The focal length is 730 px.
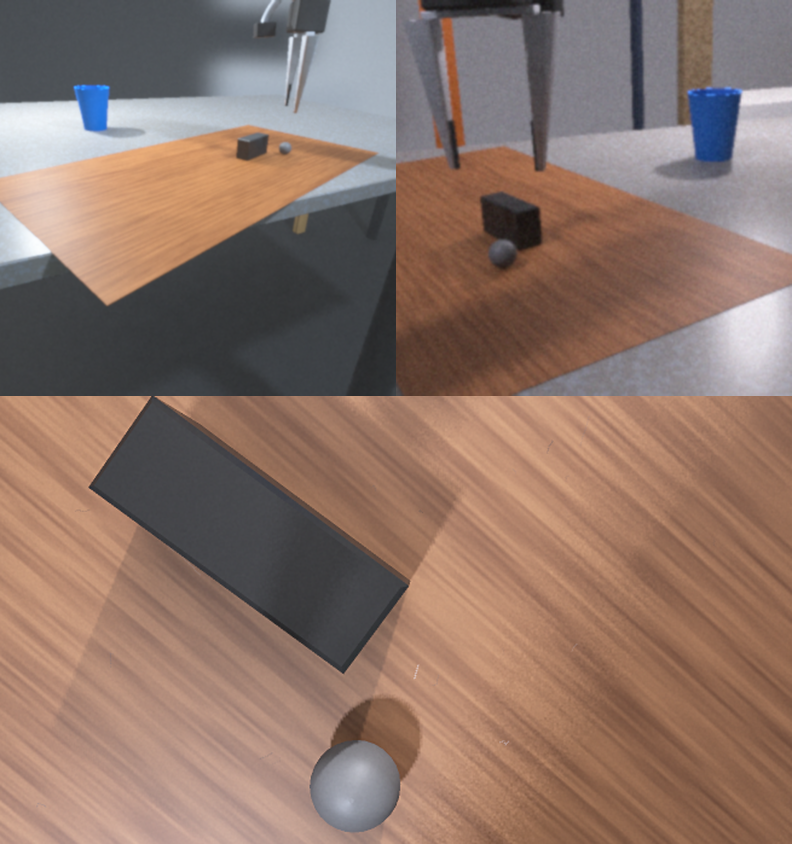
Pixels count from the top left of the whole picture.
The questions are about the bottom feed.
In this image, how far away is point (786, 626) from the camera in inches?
8.09

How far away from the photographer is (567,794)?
8.33 inches

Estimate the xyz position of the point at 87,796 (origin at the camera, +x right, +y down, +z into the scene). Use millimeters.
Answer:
(-91, 52, 216)

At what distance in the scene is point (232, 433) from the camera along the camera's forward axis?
205 millimetres

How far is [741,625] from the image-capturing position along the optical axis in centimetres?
20.6

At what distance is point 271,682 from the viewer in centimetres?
21.1

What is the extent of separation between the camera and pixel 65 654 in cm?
21.2

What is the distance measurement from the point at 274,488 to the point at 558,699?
0.101 m

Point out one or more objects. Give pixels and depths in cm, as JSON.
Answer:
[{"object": "ball", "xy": [355, 786], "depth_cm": 18.8}, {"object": "block", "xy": [249, 534], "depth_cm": 16.8}]

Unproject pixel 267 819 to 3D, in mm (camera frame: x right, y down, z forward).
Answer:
(-38, 59, 215)

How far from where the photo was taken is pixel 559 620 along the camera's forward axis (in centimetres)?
20.7

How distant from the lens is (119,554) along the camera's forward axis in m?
0.209
